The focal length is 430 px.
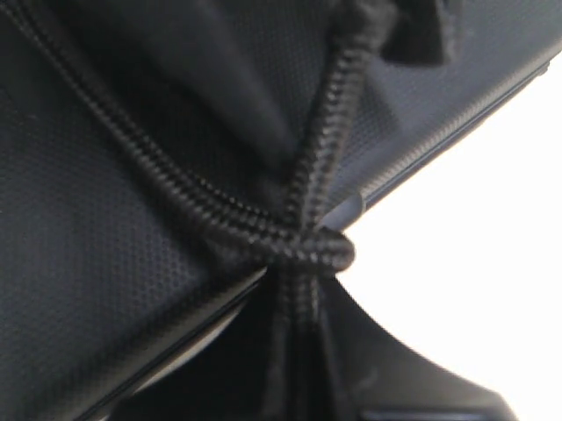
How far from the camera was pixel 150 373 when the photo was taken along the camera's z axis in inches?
4.38

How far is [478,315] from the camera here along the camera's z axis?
17.7 centimetres

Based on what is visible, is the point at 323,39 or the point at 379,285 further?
the point at 379,285

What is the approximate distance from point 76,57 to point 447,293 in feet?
0.52

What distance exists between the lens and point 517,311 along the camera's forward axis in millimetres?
180

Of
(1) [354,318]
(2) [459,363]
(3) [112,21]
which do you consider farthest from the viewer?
(2) [459,363]

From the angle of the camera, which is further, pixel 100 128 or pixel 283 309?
pixel 100 128

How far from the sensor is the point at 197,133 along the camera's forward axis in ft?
0.41

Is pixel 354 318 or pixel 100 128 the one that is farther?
pixel 100 128

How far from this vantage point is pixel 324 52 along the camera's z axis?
13.6cm

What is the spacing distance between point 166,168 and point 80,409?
60 mm

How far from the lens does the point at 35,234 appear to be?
10.9 centimetres

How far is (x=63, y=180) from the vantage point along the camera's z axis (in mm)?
114

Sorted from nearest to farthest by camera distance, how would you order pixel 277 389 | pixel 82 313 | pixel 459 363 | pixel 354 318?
pixel 277 389 < pixel 354 318 < pixel 82 313 < pixel 459 363

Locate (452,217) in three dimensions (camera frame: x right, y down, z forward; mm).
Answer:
(75, 10, 190)

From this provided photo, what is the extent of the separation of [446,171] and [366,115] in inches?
3.21

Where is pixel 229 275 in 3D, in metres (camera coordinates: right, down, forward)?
(-0.013, 0.021, 0.112)

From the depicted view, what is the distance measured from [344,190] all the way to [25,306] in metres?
0.09

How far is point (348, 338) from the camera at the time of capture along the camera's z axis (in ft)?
0.25

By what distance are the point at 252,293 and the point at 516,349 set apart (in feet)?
0.44

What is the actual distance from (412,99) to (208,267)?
0.08m

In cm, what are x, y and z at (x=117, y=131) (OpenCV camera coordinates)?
(-4.4, -1.7, 11.8)

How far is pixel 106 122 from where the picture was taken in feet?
0.39
